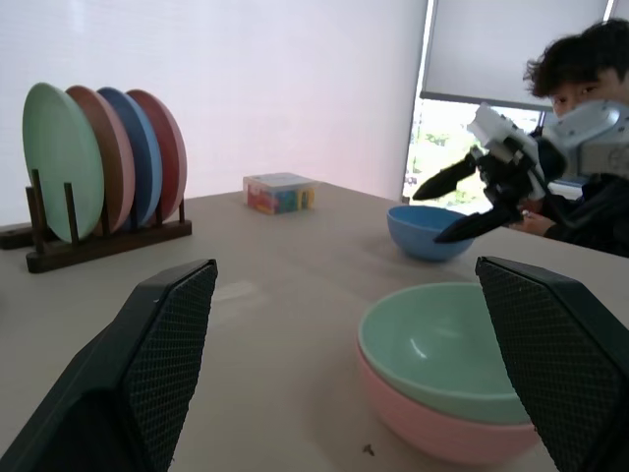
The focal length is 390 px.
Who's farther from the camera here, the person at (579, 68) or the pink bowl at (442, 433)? the person
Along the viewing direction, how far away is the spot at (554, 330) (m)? about 0.07 meters
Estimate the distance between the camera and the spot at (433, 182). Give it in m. about 0.45 meters
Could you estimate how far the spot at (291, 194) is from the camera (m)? about 0.77 meters
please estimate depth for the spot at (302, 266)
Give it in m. about 0.51 meters
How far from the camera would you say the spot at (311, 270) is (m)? about 0.50 meters
